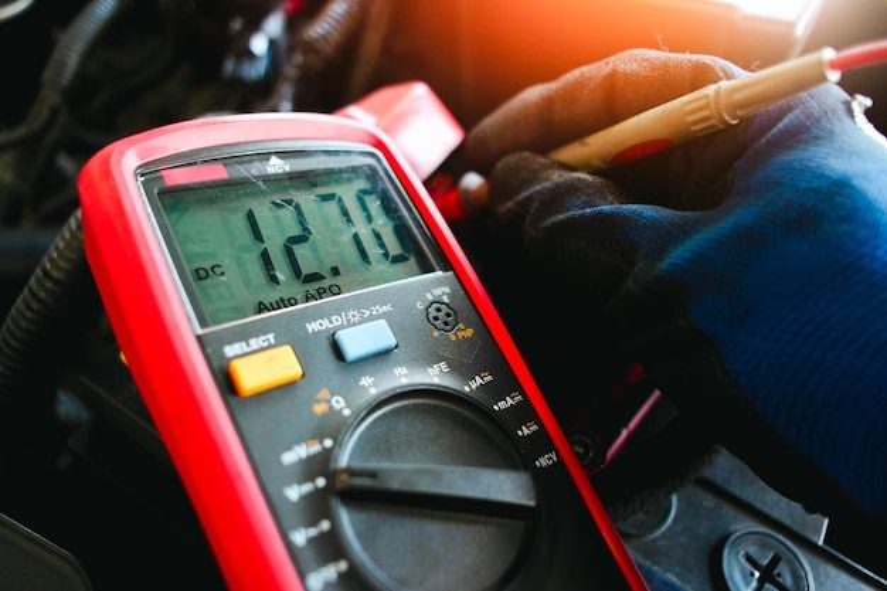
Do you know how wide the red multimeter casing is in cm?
About 8.3 centimetres, judging by the image.
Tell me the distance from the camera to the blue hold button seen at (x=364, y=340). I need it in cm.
27.6 centimetres.
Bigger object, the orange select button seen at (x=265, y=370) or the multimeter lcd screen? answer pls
That would be the multimeter lcd screen.
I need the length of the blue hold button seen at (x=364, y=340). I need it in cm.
Roughly 1.3 centimetres at its longest.
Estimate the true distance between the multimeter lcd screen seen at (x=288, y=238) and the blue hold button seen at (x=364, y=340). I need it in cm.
About 3.6 centimetres.
